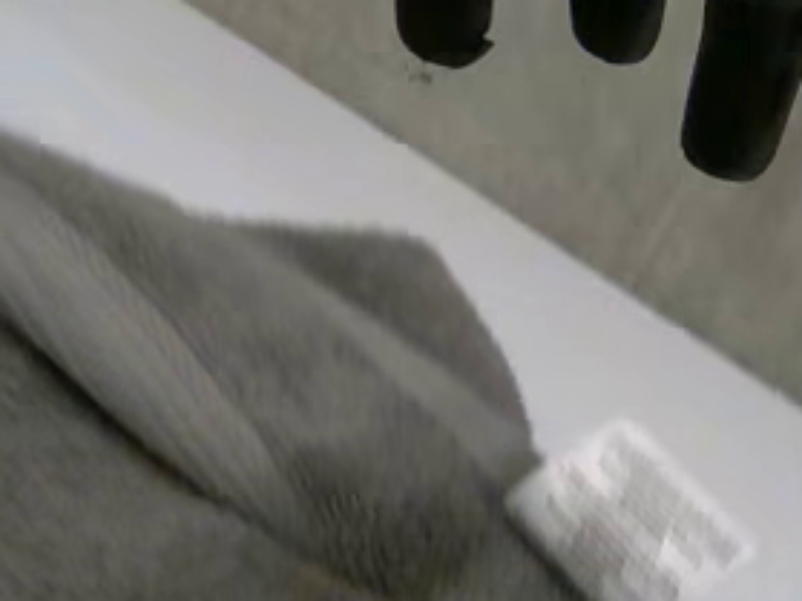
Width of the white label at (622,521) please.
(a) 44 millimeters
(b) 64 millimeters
a
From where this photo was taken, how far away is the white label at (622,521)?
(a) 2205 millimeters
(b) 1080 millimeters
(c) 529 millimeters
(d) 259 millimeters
d
